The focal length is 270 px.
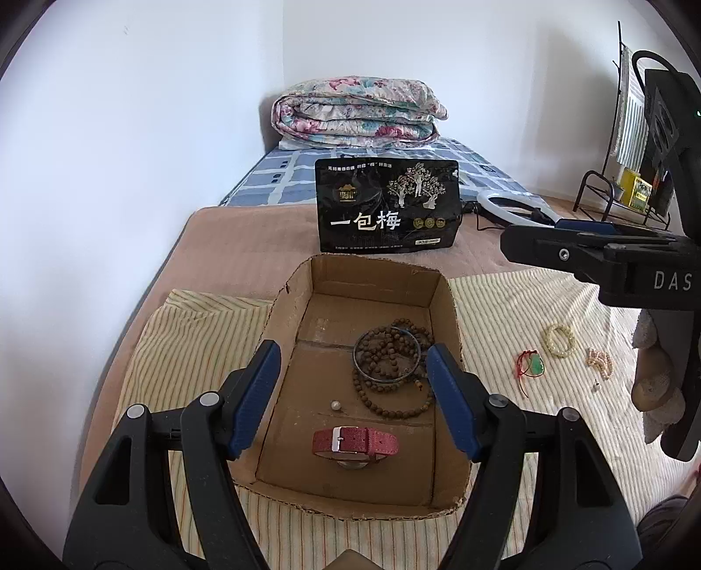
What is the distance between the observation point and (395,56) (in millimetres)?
1138

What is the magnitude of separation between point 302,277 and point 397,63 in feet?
4.966

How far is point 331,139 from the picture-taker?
3.365 ft

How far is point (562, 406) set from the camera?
0.216 metres

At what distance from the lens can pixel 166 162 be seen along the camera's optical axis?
0.391 metres

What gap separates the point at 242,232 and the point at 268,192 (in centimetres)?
23.6

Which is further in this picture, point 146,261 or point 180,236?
point 180,236

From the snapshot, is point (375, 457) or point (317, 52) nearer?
point (375, 457)

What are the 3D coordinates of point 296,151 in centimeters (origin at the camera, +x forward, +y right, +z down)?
(102.5, -22.7, -52.1)

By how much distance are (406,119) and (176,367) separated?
1.146m

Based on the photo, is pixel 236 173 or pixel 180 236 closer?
pixel 180 236

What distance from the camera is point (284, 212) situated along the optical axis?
537mm

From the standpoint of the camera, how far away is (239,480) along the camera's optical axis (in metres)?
0.149

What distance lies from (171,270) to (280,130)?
825 mm

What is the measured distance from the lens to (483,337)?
0.302m

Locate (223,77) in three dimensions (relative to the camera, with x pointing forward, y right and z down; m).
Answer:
(0.543, -0.359, -0.558)

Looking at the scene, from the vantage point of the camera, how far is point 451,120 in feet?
4.556

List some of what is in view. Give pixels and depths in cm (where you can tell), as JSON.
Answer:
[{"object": "small pearl", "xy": [336, 404], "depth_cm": 23.5}, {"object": "black snack bag", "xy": [388, 205], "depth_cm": 41.4}, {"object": "folded floral quilt", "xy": [357, 113], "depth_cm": 97.1}, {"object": "red-strapped watch", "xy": [355, 440], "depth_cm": 16.1}, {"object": "wire rack", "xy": [622, 193]}, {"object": "open cardboard box", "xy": [373, 279], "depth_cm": 33.1}]
